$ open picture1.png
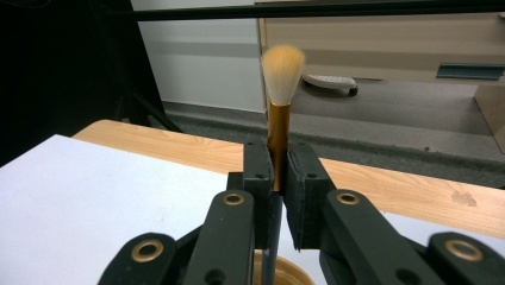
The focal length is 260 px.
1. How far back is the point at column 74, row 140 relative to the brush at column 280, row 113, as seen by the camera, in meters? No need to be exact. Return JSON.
{"answer_m": 0.40}
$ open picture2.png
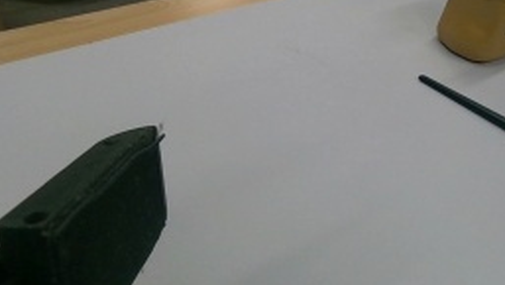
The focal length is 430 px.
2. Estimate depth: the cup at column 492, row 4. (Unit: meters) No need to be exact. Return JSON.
{"answer_m": 0.32}
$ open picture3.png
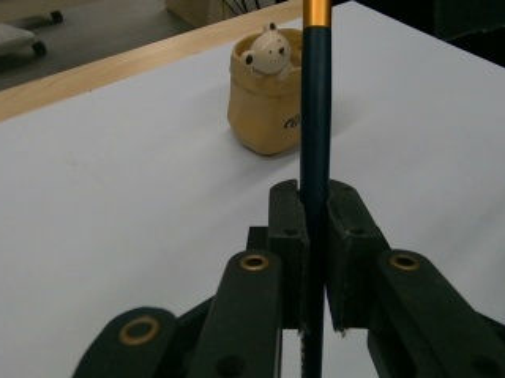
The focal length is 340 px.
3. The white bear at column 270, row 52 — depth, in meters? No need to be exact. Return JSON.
{"answer_m": 0.22}
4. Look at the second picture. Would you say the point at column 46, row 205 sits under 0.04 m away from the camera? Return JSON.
{"answer": false}
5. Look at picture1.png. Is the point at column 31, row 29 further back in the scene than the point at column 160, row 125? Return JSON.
{"answer": false}
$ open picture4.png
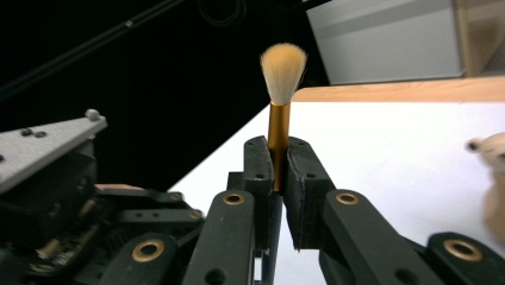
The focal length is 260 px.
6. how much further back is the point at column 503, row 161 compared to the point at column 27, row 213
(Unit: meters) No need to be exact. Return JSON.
{"answer_m": 0.04}
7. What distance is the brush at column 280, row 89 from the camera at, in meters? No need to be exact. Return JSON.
{"answer_m": 0.09}
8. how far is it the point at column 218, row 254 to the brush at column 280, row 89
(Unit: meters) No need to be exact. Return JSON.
{"answer_m": 0.06}
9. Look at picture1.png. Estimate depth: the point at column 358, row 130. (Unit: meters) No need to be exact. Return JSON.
{"answer_m": 1.45}
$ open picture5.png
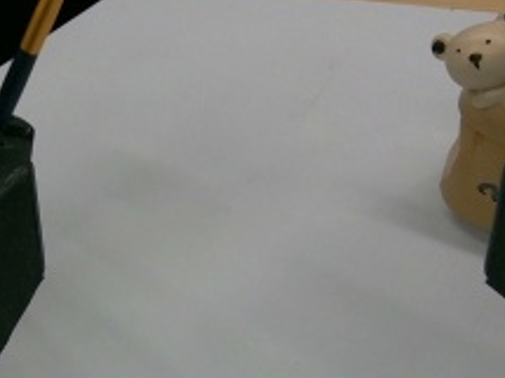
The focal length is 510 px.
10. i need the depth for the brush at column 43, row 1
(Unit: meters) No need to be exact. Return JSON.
{"answer_m": 0.17}
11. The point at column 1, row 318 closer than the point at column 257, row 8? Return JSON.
{"answer": true}
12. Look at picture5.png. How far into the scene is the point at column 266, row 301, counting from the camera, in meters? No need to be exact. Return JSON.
{"answer_m": 0.25}
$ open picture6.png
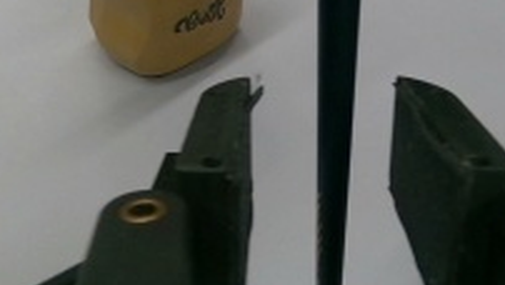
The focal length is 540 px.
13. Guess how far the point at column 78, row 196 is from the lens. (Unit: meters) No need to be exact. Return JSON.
{"answer_m": 0.25}
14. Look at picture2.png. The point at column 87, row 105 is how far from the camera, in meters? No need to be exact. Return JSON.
{"answer_m": 0.33}
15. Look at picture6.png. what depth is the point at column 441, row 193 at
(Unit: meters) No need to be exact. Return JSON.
{"answer_m": 0.08}
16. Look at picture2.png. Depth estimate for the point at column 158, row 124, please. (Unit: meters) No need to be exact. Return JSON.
{"answer_m": 0.31}
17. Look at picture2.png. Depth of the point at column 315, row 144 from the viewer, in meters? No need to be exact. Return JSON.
{"answer_m": 0.29}
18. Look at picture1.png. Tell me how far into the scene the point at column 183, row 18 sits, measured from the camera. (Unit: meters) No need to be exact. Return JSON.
{"answer_m": 1.06}
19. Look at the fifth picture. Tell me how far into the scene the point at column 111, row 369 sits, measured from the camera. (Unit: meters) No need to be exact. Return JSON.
{"answer_m": 0.24}
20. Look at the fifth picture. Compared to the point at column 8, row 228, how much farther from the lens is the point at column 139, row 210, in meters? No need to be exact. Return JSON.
{"answer_m": 0.24}
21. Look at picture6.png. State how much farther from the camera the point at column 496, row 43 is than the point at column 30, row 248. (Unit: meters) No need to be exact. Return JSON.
{"answer_m": 0.08}
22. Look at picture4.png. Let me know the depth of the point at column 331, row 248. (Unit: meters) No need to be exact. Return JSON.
{"answer_m": 0.07}
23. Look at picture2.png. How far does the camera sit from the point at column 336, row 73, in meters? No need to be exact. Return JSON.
{"answer_m": 0.35}
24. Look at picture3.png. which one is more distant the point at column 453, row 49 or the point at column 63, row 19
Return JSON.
{"answer": "point at column 63, row 19"}
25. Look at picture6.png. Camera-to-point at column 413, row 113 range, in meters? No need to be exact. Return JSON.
{"answer_m": 0.09}
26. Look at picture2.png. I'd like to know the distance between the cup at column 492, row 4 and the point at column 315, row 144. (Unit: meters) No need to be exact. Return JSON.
{"answer_m": 0.19}
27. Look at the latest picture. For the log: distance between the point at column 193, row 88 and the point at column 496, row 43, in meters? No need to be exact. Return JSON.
{"answer_m": 0.18}
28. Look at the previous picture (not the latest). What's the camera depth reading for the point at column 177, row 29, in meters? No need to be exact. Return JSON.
{"answer_m": 0.49}
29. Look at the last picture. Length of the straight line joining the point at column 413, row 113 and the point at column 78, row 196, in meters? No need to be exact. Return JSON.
{"answer_m": 0.19}
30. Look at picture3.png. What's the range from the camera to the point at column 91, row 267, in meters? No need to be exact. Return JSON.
{"answer_m": 0.23}
